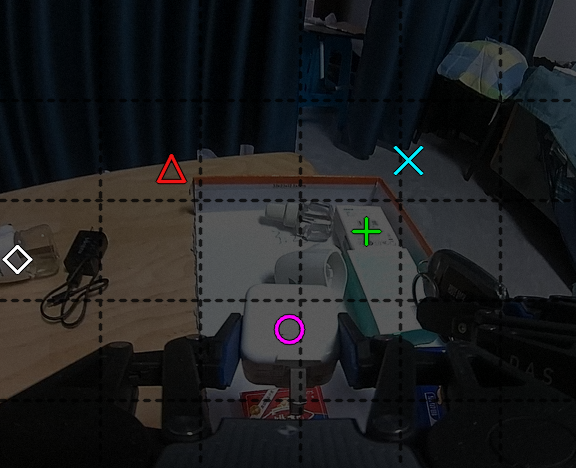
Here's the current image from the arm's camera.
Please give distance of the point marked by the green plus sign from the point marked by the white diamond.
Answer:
37.2cm.
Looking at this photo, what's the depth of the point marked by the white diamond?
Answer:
26.6cm.
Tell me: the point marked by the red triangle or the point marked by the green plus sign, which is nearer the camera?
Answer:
The point marked by the green plus sign.
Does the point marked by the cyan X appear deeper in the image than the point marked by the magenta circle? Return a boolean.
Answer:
True
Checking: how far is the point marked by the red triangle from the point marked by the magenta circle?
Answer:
40.8cm.
